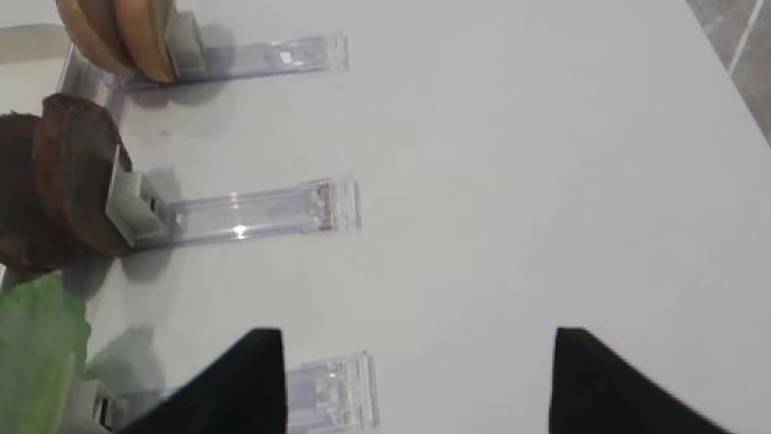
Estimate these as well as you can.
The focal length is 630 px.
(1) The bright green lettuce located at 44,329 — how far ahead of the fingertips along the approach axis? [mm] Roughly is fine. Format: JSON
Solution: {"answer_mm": 144}
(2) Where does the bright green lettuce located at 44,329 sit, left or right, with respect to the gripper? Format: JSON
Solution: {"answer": "left"}
